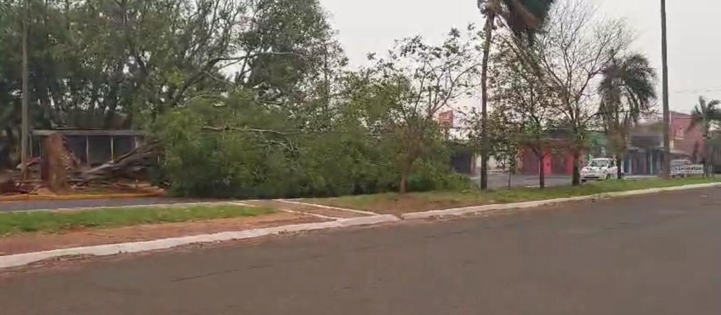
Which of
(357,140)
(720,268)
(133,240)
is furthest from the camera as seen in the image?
(357,140)

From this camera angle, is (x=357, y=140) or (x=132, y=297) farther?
(x=357, y=140)

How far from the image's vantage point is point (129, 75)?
3772cm

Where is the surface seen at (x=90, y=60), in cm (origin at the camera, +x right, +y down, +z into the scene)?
(-1243, -445, 3628)

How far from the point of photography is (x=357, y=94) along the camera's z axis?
885 inches

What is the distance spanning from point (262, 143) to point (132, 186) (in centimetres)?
651

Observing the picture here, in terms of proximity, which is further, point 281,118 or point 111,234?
point 281,118

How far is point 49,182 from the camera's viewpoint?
87.3ft

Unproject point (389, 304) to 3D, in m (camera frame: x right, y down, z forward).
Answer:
(0.29, 1.43, 7.71)

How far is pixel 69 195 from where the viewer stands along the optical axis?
25.6 meters

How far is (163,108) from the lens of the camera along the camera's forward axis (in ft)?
104

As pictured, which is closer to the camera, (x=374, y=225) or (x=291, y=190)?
(x=374, y=225)

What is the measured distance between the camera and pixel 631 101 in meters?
34.1

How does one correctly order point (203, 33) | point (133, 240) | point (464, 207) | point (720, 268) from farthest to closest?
point (203, 33) → point (464, 207) → point (133, 240) → point (720, 268)

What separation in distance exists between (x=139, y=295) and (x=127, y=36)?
93.5 ft

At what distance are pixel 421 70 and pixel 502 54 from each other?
510 centimetres

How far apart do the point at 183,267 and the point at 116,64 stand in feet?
92.5

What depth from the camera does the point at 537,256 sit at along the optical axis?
11.4 m

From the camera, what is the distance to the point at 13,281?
31.1ft

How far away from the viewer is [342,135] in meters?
25.0

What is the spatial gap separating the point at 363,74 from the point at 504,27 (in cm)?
733

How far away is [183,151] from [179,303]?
60.7ft

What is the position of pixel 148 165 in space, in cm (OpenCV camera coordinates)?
(-780, 29, 2906)
